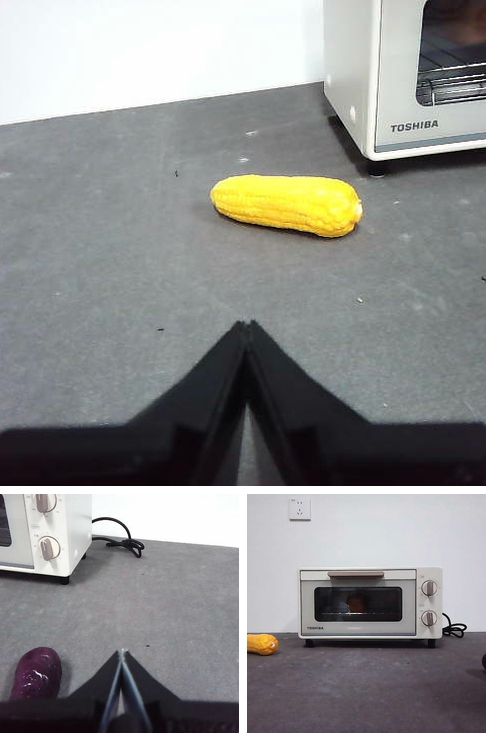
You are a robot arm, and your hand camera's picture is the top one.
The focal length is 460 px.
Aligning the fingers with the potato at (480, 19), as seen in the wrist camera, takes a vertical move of 11 centimetres up.
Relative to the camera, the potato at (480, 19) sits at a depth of 35 centimetres.
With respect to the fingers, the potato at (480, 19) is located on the right.
